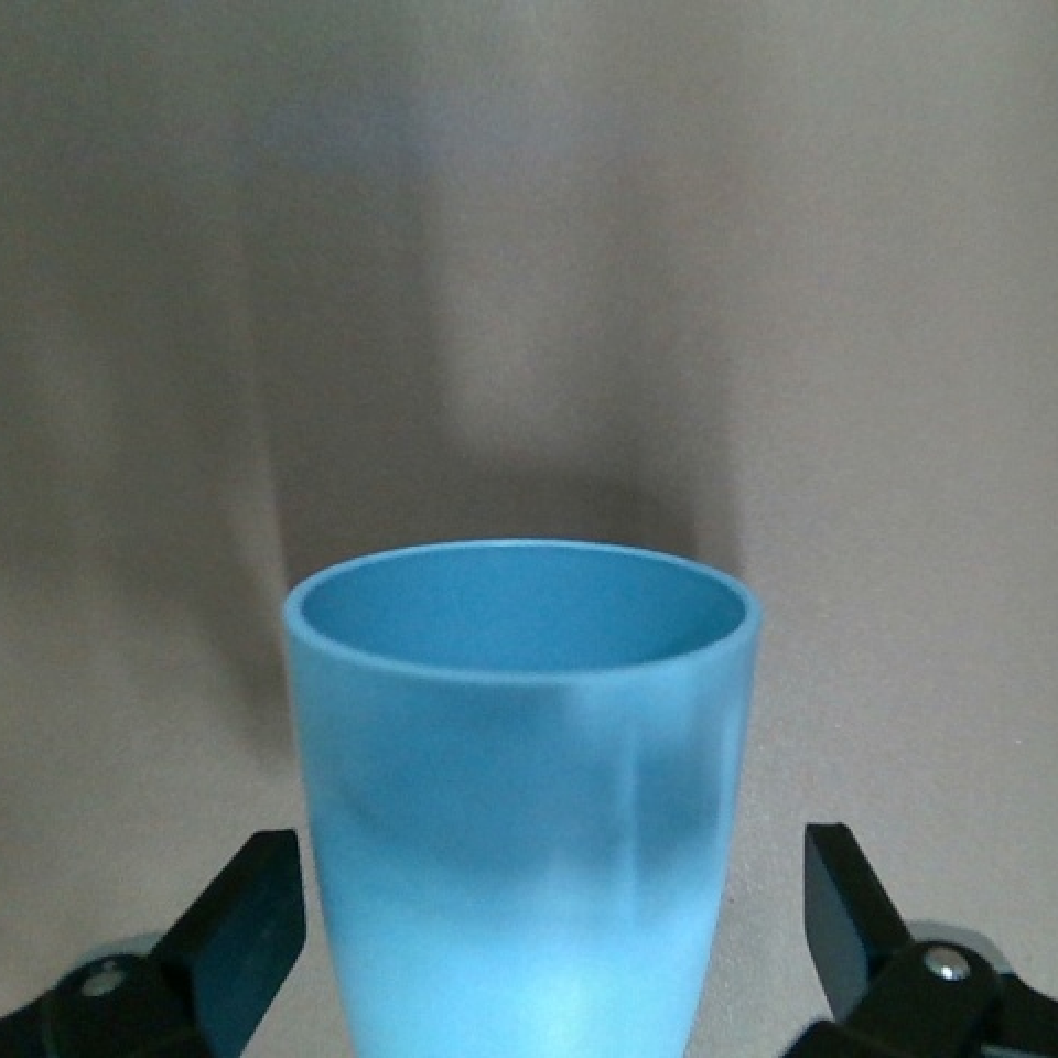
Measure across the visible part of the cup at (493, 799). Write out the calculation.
True size ≈ 7.5 cm
Opposite edges: (307, 799), (735, 799)
Apparent size = 735 − 307 = 428 px
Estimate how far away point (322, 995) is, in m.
0.20
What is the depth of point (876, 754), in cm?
20.4
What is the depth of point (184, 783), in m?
0.18
